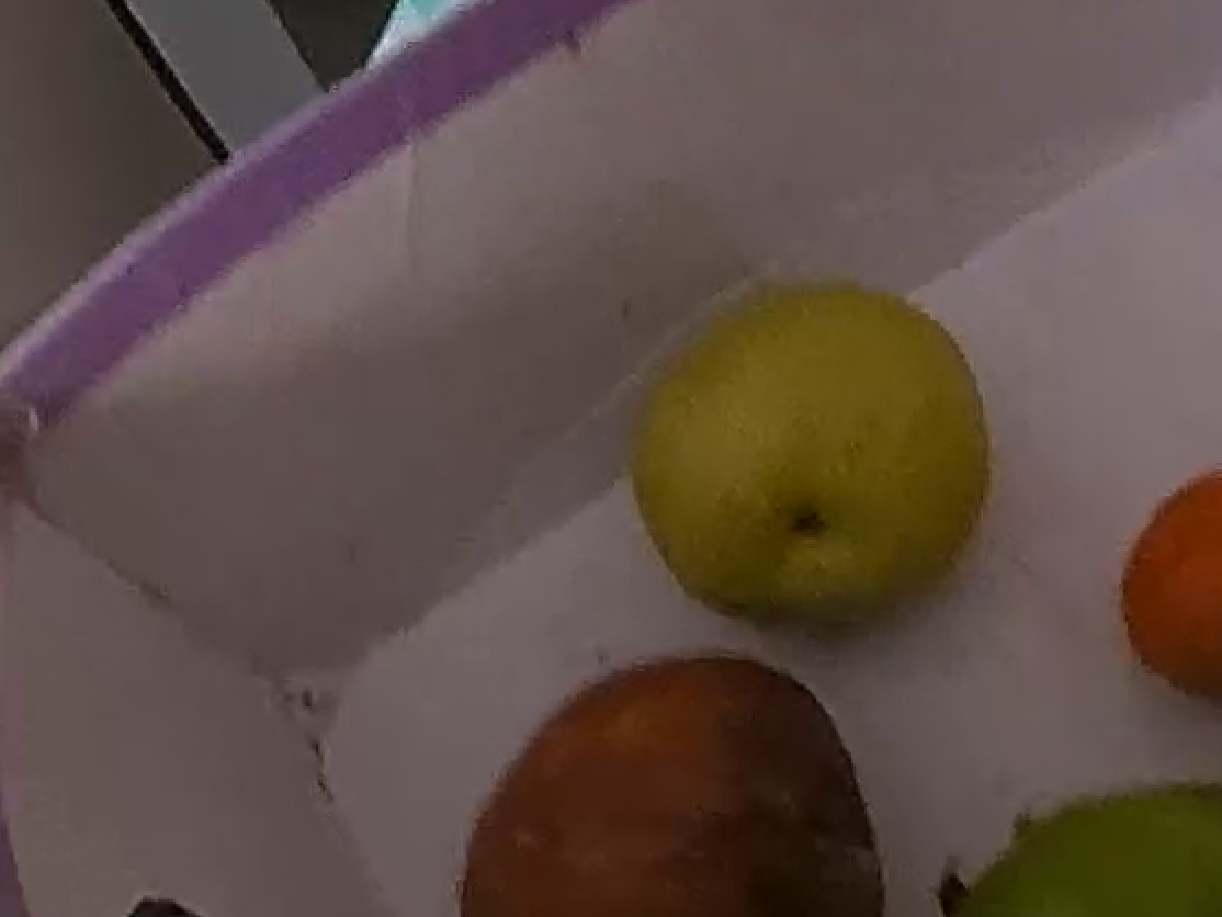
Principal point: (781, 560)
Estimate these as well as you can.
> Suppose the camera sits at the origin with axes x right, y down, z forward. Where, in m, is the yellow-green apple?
(0.004, -0.014, 0.218)
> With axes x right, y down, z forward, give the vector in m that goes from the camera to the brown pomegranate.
(-0.016, 0.044, 0.183)
